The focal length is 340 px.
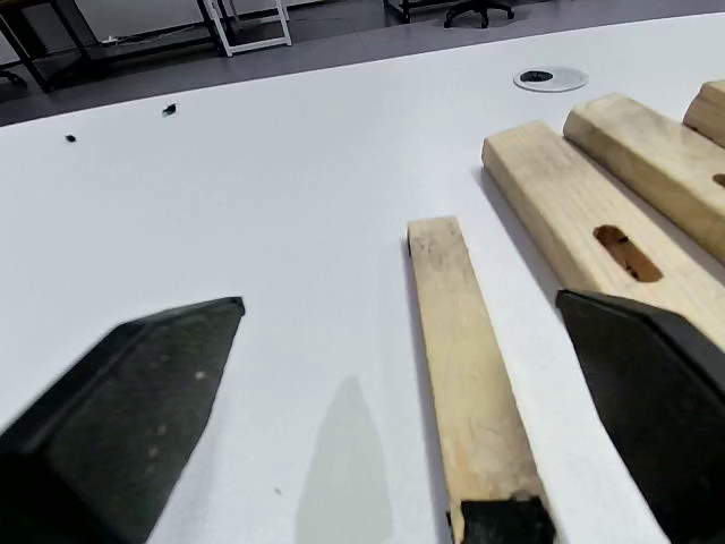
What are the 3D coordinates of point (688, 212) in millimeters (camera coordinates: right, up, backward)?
(158, 40, -173)

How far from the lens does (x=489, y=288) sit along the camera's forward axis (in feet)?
0.562

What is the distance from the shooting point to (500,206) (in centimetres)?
21.5

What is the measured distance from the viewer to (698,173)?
6.97 inches

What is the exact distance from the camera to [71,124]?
38.2cm

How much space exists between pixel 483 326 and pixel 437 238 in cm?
5.8

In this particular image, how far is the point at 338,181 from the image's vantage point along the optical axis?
0.822 feet

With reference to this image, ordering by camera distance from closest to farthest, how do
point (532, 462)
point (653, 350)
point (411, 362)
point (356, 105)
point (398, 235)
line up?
point (653, 350) < point (532, 462) < point (411, 362) < point (398, 235) < point (356, 105)

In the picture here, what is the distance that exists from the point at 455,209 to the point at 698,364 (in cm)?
17.4

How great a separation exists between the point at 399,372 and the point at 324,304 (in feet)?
0.178

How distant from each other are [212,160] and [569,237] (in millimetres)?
278

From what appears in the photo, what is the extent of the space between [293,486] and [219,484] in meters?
0.028

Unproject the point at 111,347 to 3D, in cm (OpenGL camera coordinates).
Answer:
(-4.6, -1.0, -6.0)

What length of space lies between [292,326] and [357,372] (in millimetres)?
42

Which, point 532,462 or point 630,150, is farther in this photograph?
point 630,150

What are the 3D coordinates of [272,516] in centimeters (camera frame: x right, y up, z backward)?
(-3.5, -7.6, -11.5)

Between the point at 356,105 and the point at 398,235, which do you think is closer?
the point at 398,235

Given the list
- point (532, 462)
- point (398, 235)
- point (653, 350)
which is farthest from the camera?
point (398, 235)

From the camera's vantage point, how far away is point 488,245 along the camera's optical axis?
19.2 centimetres

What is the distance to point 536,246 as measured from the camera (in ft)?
0.618

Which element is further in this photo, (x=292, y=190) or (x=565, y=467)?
(x=292, y=190)

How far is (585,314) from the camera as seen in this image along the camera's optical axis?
0.277 feet

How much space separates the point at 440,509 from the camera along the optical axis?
11.2cm
